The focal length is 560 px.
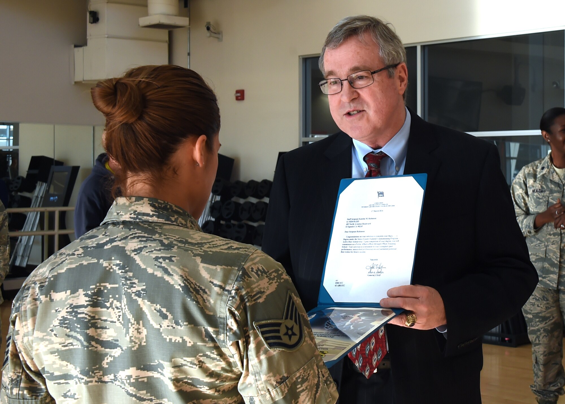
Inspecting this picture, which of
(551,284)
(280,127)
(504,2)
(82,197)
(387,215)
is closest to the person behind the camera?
(387,215)

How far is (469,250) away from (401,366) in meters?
0.38

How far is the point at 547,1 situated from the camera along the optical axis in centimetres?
571

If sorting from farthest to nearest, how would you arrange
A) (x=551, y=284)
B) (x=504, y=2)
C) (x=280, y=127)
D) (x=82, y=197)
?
(x=280, y=127)
(x=504, y=2)
(x=551, y=284)
(x=82, y=197)

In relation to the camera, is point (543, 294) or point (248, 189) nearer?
point (543, 294)

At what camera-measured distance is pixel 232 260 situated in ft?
3.24

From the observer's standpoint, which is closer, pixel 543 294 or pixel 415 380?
pixel 415 380

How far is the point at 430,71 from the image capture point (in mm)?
6625

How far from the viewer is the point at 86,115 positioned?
8438 millimetres

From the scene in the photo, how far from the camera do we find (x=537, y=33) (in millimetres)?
5859

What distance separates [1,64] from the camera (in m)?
7.55

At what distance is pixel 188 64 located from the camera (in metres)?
8.62

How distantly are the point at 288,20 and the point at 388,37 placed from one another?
6.21m

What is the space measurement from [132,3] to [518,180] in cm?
613

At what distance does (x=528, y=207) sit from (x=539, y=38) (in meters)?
2.51

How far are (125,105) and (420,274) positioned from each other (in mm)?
942

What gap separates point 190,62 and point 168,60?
343mm

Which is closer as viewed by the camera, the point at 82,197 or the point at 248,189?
the point at 82,197

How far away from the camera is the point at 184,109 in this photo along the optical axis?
1.09 m

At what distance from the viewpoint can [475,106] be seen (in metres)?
6.35

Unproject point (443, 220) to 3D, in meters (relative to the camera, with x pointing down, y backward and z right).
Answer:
(0.05, -1.60, 0.46)

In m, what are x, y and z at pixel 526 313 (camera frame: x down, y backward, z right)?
(0.81, -4.06, 1.76)

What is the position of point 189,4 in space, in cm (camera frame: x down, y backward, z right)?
(-300, -856, -141)
